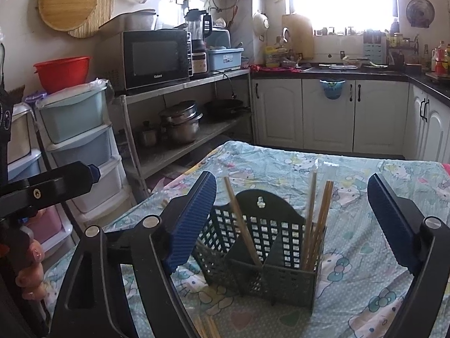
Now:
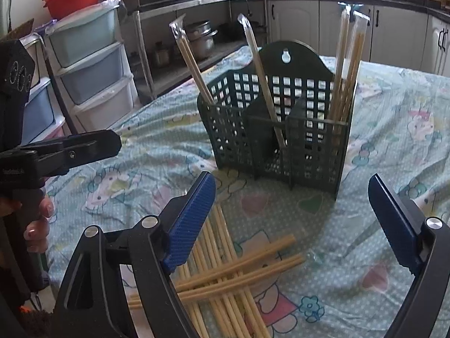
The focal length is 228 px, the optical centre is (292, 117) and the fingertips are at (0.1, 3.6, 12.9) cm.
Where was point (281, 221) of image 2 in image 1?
[265, 333]
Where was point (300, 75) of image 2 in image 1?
[275, 219]
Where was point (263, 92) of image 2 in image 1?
[242, 233]
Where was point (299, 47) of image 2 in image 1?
[272, 196]
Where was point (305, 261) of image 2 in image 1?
out of view
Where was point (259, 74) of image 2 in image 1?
[237, 217]
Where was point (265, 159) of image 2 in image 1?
[248, 279]
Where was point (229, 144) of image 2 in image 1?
[216, 271]
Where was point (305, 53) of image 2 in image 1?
[278, 201]
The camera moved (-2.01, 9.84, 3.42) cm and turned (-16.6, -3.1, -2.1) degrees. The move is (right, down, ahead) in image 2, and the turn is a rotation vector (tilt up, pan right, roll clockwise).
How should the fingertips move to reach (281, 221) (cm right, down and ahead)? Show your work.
Same point in image 1: (265, 333)
Lens distortion: too large to triangulate
Depth ≈ 23.4 cm
Right of the camera ≈ -1.1 cm
Down from the camera ≈ 11.6 cm
From the fingertips = (right, down, depth) - fingertips = (-1.1, 11.6, 23.4) - (0.1, 3.6, 12.9) = (-1.2, 8.0, 10.5) cm
Between the fingers? no
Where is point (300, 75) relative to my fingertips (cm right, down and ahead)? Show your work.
Same point in image 1: (275, 219)
Lens distortion: too large to triangulate
Depth ≈ 27.4 cm
Right of the camera = (x - centre x) × depth / focal length = (300 - 292) × 27.4 / 228 = 1.0 cm
Down from the camera = (y - centre y) × depth / focal length = (75 - 117) × 27.4 / 228 = -5.0 cm
From the fingertips = (right, down, depth) - fingertips = (1.0, -5.0, 27.4) - (0.1, 3.6, 12.9) = (0.9, -8.6, 14.5) cm
Between the fingers? no
